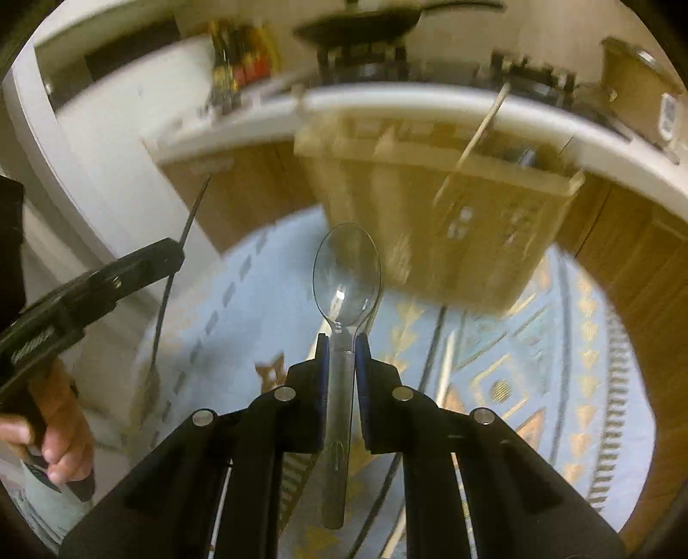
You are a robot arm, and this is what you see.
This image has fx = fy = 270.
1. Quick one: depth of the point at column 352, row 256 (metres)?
0.146 metres.
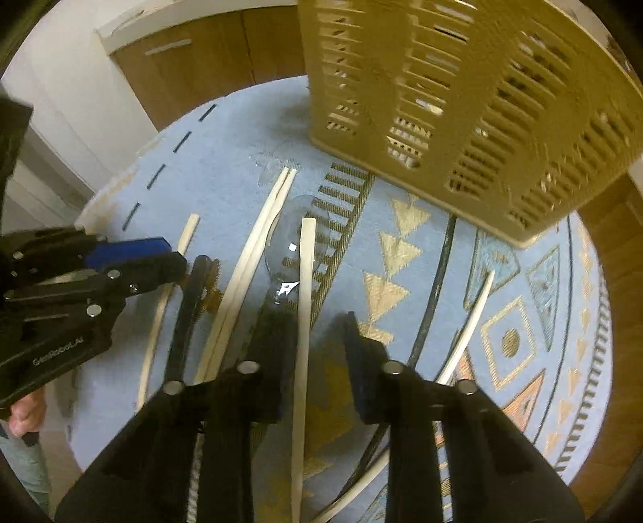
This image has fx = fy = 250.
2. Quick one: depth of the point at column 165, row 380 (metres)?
0.120 metres.
